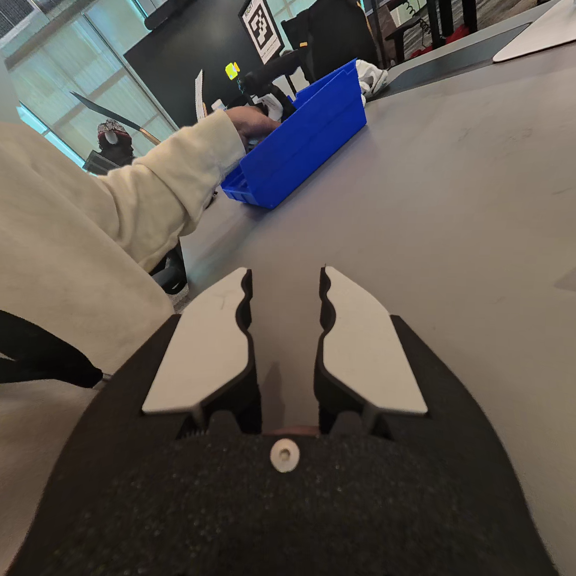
Looking at this photo, what's the depth of the spot at <276, 14>?

424.3 cm.

Out of the spot at <154, 410> and the spot at <129, 48>, which one is the farther away?

The spot at <129, 48>.

Between the spot at <108, 102> and the spot at <154, 410>, how far is it?

569.2 cm.

does the spot at <33, 470> exceed 10 cm in distance from the camera
Answer yes or no.

Yes.

